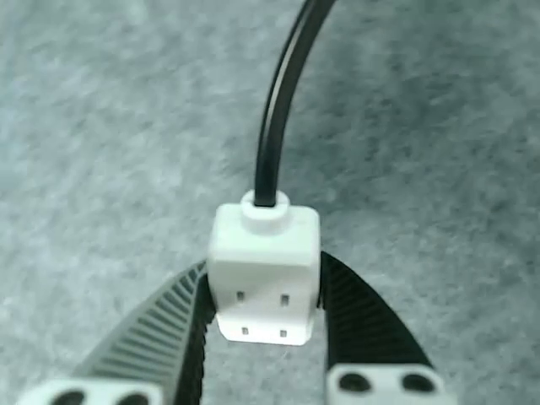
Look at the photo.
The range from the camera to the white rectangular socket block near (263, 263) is 9.9cm.
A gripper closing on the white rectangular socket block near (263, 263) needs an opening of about 3.0cm.
